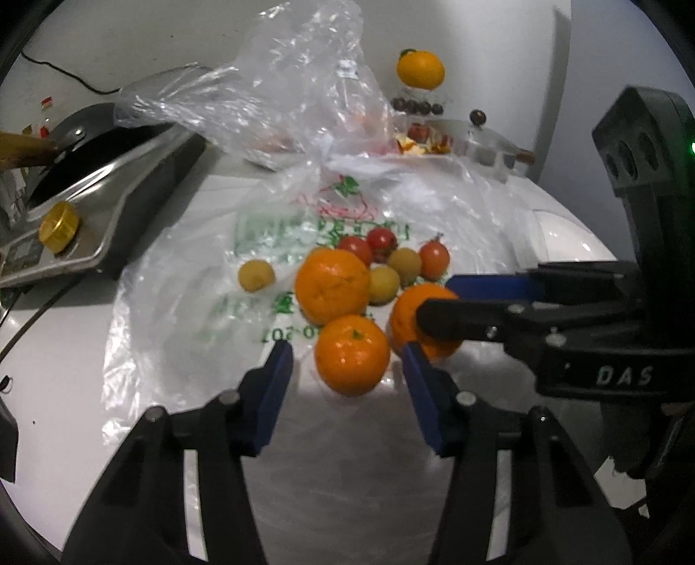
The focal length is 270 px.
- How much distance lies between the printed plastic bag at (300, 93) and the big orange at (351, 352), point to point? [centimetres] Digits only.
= 28.1
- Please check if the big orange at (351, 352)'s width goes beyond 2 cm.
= yes
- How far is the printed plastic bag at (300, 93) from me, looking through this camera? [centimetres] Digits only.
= 24.5
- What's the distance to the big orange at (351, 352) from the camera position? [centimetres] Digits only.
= 11.9
